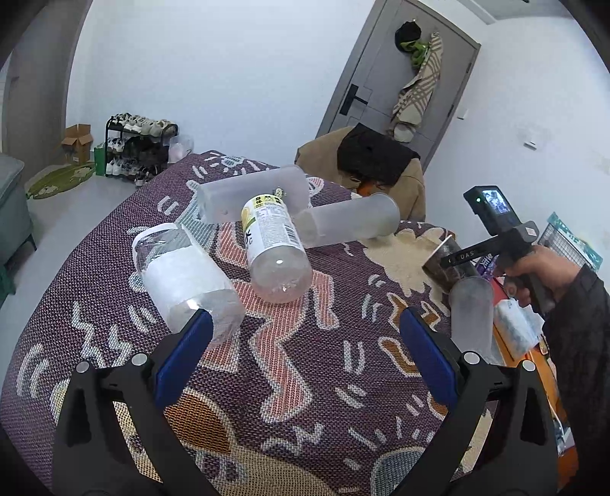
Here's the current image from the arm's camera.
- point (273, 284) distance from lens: 225 mm
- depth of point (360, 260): 373 mm
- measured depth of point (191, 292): 150 mm
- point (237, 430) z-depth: 131 mm
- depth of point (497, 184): 928 mm
